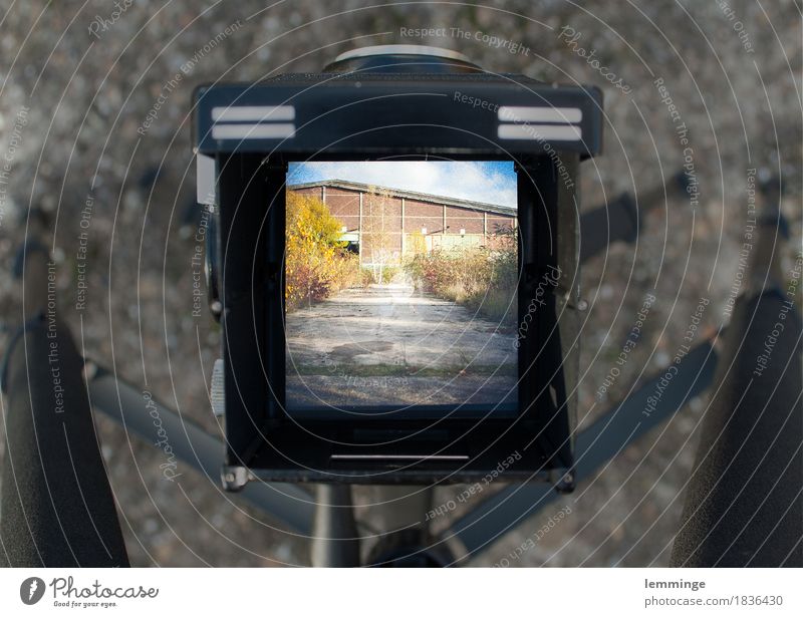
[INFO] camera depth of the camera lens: 0.272 metres
